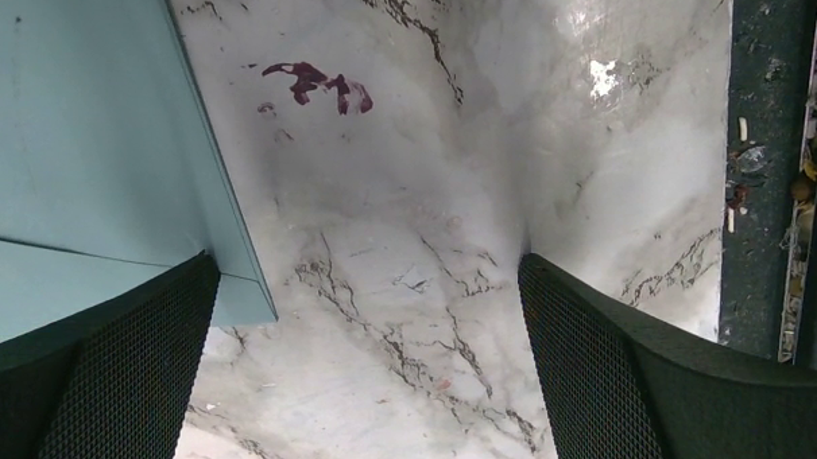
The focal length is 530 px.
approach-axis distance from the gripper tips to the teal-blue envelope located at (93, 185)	0.9 cm
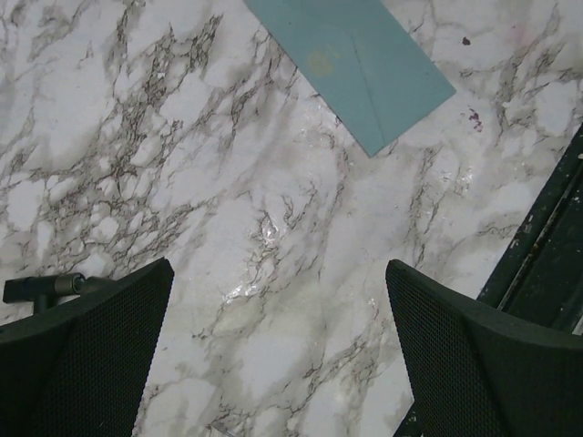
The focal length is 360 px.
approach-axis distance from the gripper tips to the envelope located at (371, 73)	27.1 cm
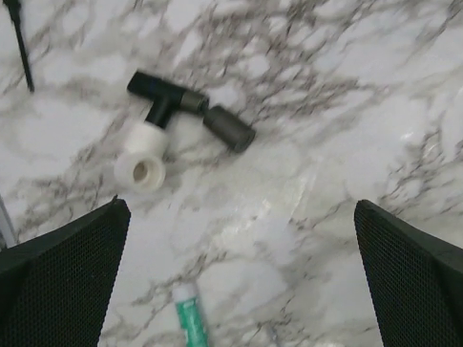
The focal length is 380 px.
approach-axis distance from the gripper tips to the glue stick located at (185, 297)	3.7 cm
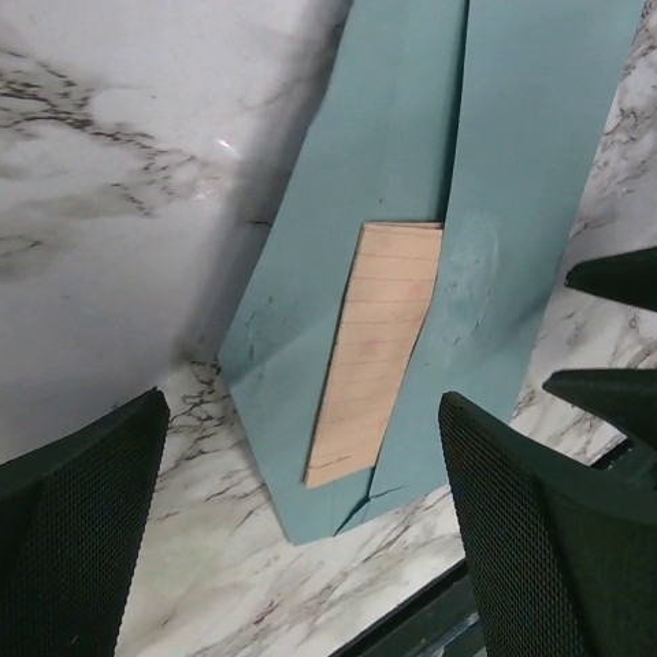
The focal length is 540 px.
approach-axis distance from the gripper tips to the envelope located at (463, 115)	8.3 cm
